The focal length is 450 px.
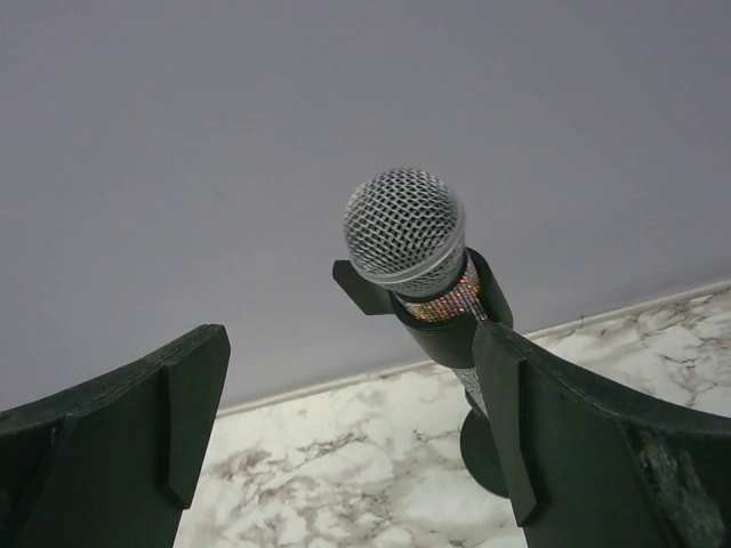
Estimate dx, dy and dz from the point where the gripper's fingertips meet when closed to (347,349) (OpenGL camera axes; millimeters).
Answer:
(-20, -73, -417)

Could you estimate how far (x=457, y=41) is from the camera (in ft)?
0.937

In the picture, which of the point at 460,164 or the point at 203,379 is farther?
the point at 460,164

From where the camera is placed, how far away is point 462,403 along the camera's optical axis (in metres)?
0.520

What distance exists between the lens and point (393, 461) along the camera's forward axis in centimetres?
51.7

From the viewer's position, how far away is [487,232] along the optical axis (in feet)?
1.367

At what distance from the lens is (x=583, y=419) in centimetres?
7.6

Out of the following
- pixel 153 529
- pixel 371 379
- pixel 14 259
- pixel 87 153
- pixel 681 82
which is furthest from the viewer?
pixel 371 379

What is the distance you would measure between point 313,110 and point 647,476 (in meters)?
0.308

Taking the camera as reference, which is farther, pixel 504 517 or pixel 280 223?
pixel 504 517

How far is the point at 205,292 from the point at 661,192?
447 millimetres

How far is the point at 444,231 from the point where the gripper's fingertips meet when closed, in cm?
5.5

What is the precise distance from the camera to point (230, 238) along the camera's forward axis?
41.5 centimetres

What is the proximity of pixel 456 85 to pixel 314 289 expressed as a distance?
250mm

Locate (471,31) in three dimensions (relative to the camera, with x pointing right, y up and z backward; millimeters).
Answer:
(65, 155, -281)

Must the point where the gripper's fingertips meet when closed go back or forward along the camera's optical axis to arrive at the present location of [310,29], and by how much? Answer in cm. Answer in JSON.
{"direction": "forward", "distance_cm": 12.8}

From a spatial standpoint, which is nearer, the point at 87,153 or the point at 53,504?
the point at 53,504

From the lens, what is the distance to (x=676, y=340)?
0.454 metres

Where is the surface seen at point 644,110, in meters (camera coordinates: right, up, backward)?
(0.203, 0.122, -0.326)

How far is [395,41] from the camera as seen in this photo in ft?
0.934

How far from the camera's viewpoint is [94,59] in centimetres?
28.9

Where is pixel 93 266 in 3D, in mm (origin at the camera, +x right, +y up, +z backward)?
(-272, 10, -439)

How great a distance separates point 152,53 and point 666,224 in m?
0.449

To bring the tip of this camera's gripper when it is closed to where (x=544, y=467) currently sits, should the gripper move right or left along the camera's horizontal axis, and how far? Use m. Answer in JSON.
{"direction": "right", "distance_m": 0.043}

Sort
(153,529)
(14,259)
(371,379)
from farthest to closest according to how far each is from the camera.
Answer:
1. (371,379)
2. (14,259)
3. (153,529)

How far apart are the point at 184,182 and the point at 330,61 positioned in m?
0.158

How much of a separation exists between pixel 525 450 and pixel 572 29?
281mm
